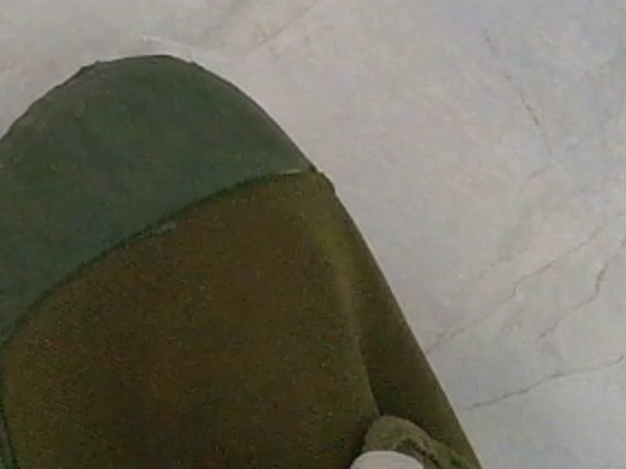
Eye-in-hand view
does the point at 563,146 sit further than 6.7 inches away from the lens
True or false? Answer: True.
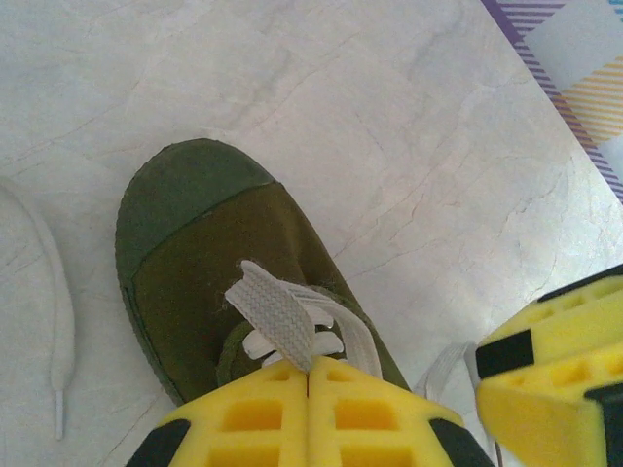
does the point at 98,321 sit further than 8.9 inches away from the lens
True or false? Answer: False.
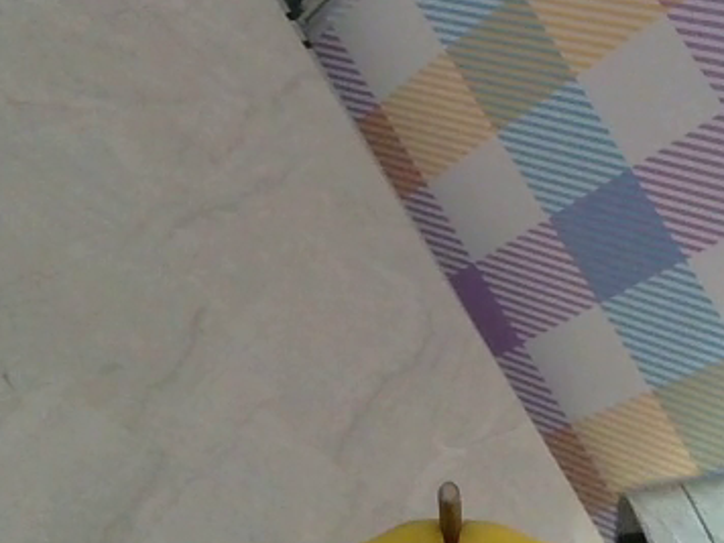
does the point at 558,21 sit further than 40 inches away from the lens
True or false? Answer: False.
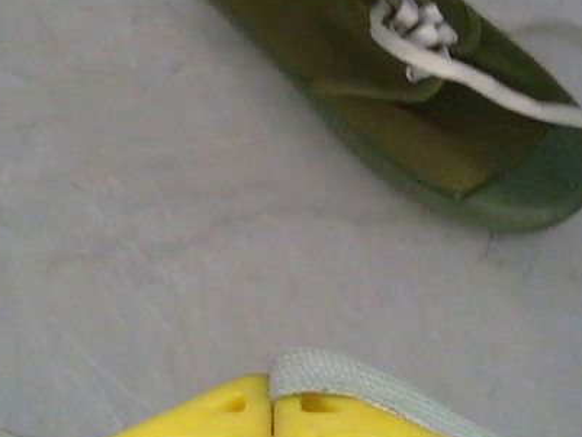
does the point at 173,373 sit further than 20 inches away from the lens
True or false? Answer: False.
